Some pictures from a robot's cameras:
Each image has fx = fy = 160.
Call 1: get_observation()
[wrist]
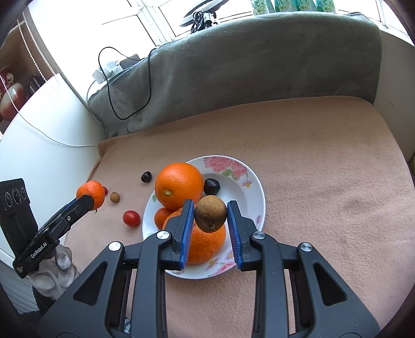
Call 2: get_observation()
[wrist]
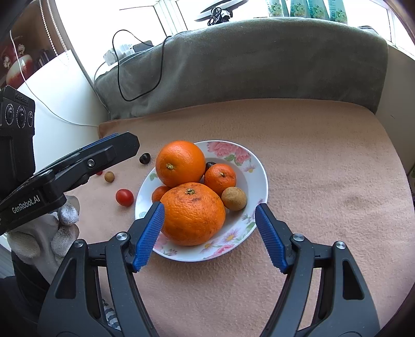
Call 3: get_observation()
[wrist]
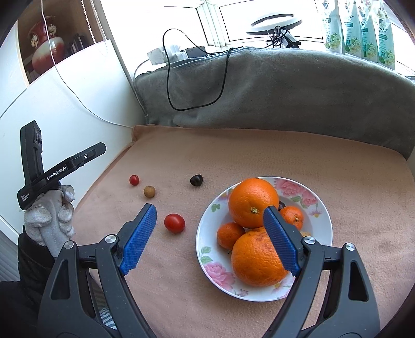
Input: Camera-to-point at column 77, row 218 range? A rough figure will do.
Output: 0.33 m
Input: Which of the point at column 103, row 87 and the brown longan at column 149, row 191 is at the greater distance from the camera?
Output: The point at column 103, row 87
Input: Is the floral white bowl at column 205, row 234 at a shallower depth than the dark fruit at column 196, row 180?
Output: Yes
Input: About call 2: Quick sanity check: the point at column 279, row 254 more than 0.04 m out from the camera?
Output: Yes
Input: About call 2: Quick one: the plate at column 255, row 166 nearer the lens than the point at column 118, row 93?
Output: Yes
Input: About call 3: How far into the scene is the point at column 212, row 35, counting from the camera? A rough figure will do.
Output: 0.80 m
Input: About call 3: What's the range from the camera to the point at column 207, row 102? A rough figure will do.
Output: 0.36 m
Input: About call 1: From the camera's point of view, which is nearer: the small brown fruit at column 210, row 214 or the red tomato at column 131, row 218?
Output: The small brown fruit
